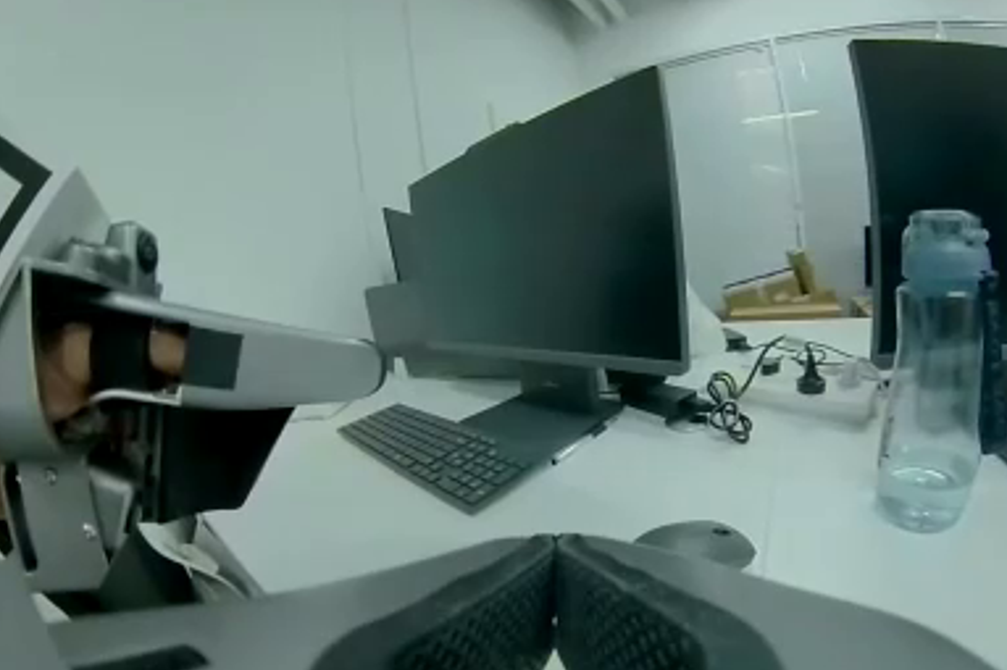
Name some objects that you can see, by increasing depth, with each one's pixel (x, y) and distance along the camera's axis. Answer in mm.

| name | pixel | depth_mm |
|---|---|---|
| black computer mouse | [711, 539] | 303 |
| black keyboard | [464, 466] | 478 |
| black computer monitor | [553, 245] | 488 |
| black cable | [724, 395] | 536 |
| black computer monitor | [400, 229] | 1036 |

